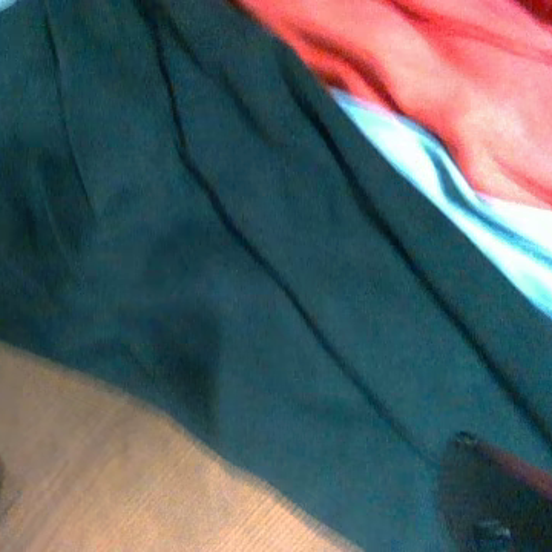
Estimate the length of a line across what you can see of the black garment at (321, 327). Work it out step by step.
True span ≈ 13.9 cm
Edge pixels: (242, 466), (405, 183)
Apparent span = sqrt((405 - 242)^2 + (466 - 183)^2) = 327 px
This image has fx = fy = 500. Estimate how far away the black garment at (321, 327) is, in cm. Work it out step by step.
Distance from the camera = focal length * true span / apparent span = 500 * 13.9 / 327 = 21.3 cm
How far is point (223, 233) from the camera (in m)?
0.212
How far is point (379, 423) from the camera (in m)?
0.200
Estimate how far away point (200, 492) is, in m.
0.243
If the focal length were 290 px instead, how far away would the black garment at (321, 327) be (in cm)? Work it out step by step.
Distance from the camera = focal length * true span / apparent span = 290 * 13.9 / 327 = 12.3 cm
